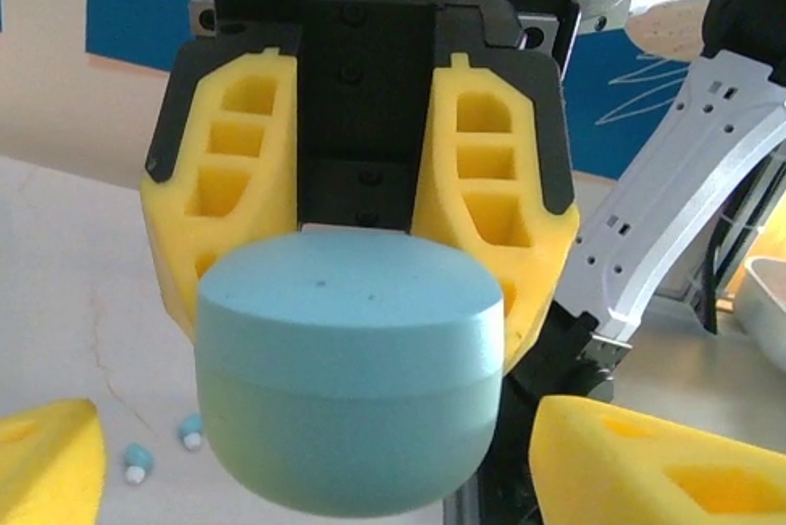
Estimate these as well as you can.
how far away is the case @ [347, 373] from the camera in this shot
(in inches) No need to be exact. Digits only.

3

Width of the case @ [347, 373] greater than 0.69 inches? (Y/N)

Y

